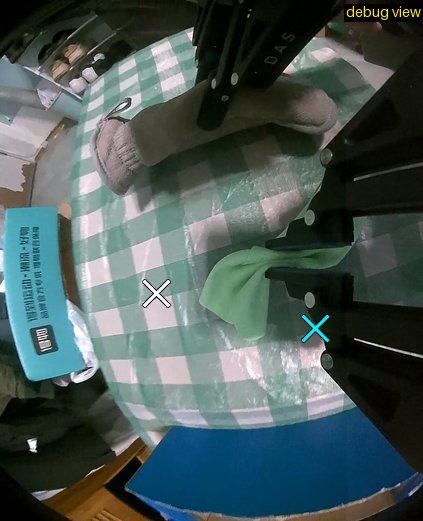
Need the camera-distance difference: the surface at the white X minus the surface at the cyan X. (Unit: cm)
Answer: Estimated 4.5 cm.
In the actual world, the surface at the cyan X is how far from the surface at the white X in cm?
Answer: Roughly 15.1 cm.
